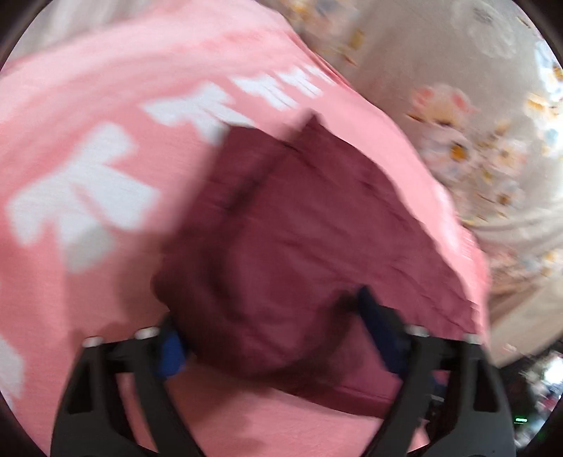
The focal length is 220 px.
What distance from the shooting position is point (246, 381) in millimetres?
109

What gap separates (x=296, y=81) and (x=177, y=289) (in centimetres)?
46.6

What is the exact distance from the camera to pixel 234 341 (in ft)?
0.28

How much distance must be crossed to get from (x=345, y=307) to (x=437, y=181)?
78.1cm

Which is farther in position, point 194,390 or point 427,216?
point 427,216

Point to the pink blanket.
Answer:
[88,246]

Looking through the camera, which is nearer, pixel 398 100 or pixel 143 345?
pixel 143 345

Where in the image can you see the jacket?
(299, 229)

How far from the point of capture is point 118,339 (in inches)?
3.23

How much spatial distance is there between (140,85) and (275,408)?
328 mm

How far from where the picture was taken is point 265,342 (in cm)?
9.0

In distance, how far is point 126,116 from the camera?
0.14 meters

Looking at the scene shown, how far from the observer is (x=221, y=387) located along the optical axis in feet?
0.33

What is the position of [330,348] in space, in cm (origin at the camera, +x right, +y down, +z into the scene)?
(2.8, 6.8, 10.6)

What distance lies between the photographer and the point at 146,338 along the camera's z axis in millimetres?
69

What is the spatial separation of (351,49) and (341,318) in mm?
674

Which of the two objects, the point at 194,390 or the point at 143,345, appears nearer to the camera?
the point at 143,345

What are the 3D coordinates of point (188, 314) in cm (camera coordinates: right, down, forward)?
(-4.3, 4.0, 8.8)

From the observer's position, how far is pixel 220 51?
11.36 inches
